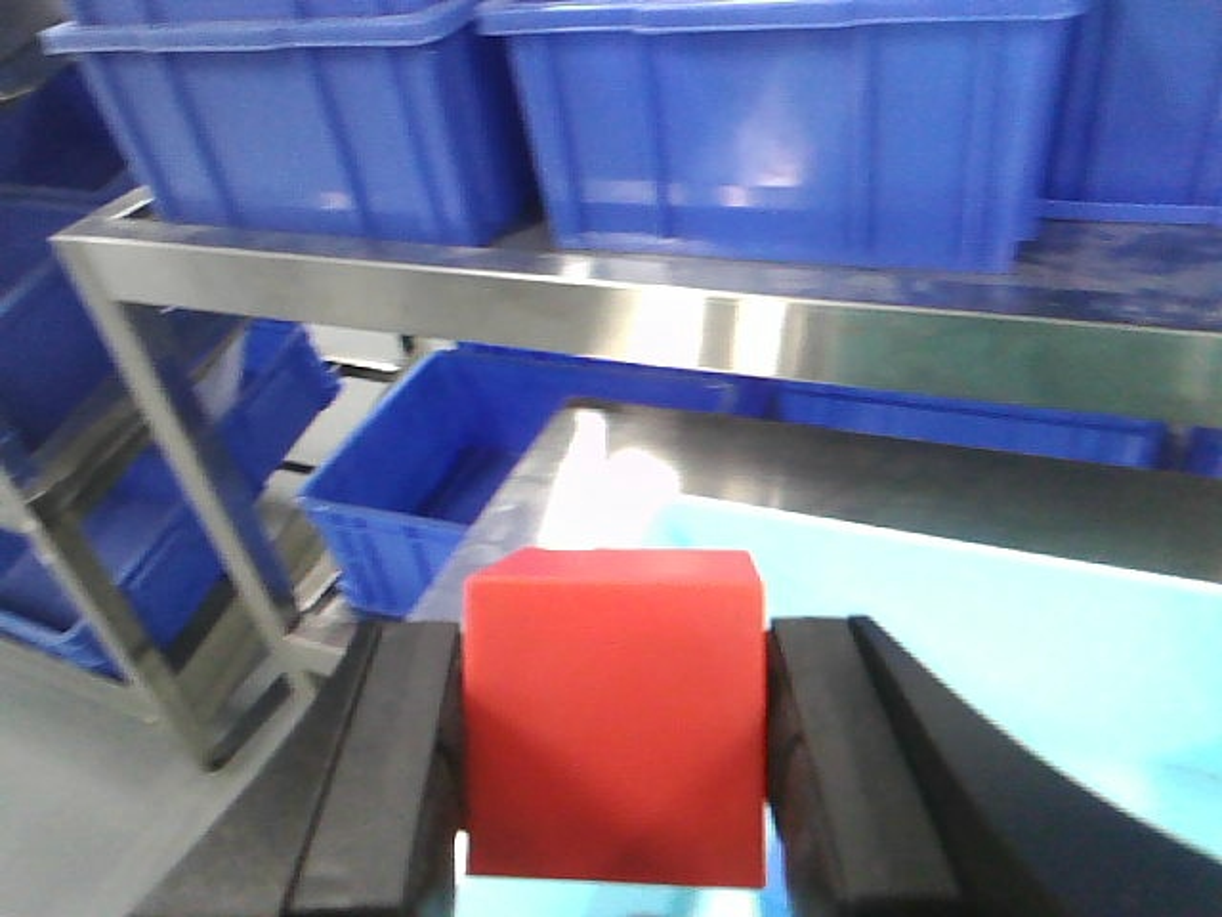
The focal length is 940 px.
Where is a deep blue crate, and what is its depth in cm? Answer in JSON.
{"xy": [1138, 132], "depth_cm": 60.3}
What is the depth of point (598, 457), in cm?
61.6
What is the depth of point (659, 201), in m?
0.627
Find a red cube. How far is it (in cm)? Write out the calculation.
Position in the image: (613, 663)
Edge pixels: (614, 551), (614, 879)
Apparent size = 879 - 551 = 328 px
Actual size ~ 3.8 cm
Depth = focal length * actual size / apparent size = 940 * 3.8 / 328 = 10.9 cm
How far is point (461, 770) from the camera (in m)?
0.106
